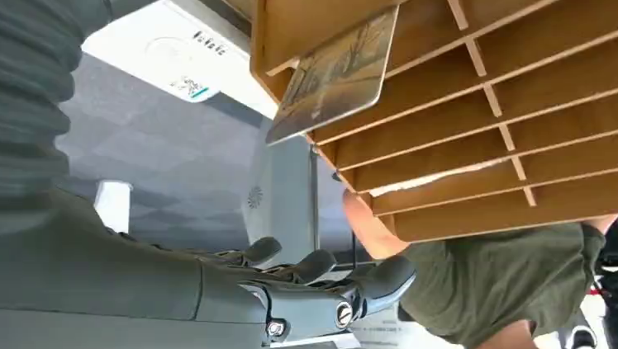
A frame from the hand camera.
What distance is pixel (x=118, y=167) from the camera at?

It's 8 ft away.

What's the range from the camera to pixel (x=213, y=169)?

8 ft, roughly.

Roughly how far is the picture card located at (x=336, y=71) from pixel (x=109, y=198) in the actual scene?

Looks like 9 ft.

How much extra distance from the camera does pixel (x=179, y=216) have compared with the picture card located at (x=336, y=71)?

About 11 ft further away.

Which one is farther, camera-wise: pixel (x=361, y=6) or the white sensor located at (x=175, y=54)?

The white sensor located at (x=175, y=54) is the farther one.

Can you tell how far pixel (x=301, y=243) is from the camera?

The camera is 5 ft from pixel (x=301, y=243).

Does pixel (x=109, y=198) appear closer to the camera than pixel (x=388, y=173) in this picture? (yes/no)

no

